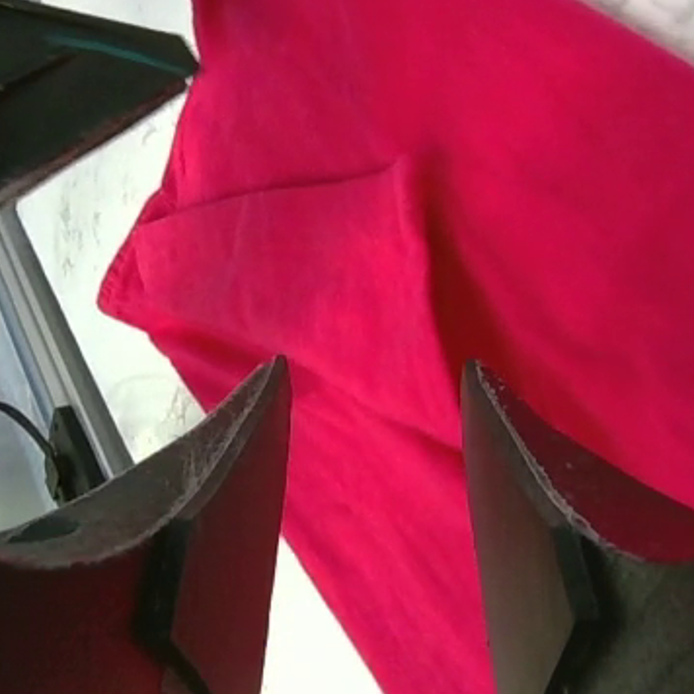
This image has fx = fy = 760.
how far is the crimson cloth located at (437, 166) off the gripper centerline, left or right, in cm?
1.7 centimeters right
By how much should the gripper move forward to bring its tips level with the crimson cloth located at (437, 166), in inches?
~3.1 inches
